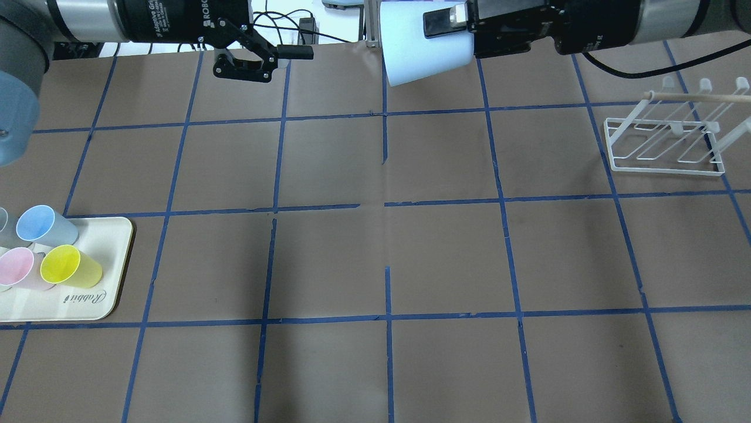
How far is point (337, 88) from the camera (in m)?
1.024
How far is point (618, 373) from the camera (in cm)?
72.4
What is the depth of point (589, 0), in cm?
34.2
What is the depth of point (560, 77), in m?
0.995
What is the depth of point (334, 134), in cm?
96.7
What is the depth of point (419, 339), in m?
0.767
